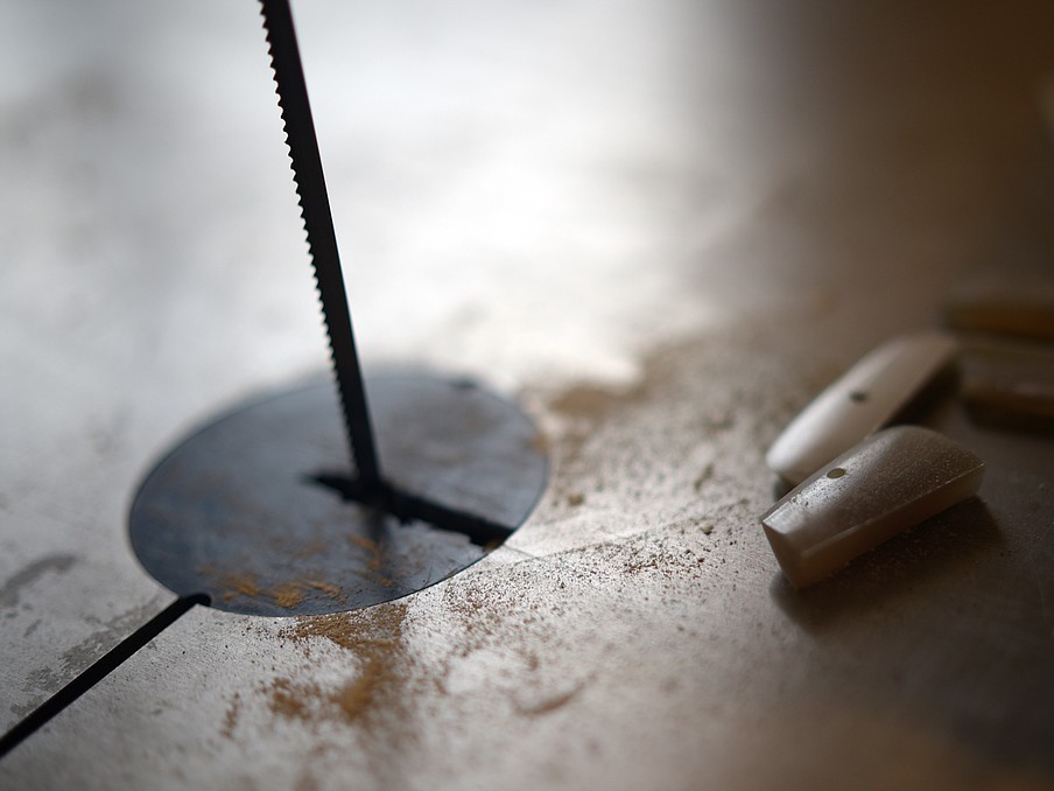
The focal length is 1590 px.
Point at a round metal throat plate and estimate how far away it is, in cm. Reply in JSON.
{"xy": [309, 524], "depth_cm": 24.1}
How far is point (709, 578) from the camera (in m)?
0.23
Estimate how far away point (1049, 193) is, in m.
0.33
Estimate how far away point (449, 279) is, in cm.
30.7
